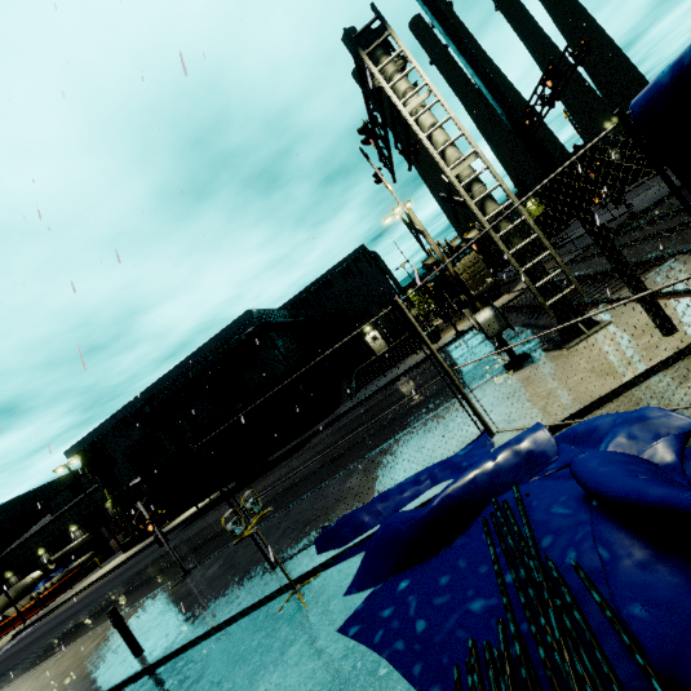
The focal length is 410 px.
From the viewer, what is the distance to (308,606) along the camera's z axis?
6475 mm

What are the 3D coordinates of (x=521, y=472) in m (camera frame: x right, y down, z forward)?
(2.37, 1.71, 5.58)

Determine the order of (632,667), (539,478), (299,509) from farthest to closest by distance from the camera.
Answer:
(299,509) > (539,478) > (632,667)

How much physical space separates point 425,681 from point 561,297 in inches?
317

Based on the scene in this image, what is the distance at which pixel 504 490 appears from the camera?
18.2ft

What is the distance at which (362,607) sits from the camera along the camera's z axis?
17.7 ft

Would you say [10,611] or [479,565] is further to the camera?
[10,611]

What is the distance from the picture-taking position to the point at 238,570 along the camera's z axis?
10.1m

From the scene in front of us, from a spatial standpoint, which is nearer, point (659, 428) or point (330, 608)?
point (659, 428)

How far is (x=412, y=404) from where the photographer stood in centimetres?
1667

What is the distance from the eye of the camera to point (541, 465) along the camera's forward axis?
18.2 ft

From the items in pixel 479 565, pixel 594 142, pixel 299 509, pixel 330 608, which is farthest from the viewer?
pixel 299 509

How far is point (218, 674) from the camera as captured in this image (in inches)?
248

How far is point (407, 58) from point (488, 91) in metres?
3.72

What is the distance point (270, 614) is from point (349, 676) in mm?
3136

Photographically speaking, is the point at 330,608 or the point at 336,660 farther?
the point at 330,608

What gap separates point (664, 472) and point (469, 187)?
7.58 metres

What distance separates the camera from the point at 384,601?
5168 millimetres

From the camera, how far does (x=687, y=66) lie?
2820 millimetres

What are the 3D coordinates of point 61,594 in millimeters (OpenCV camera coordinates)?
(-28937, 25420, 41821)

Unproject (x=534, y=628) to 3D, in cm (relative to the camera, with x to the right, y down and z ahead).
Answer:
(152, 228, 332)

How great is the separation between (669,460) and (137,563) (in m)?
31.4

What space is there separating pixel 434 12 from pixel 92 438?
40.2 meters
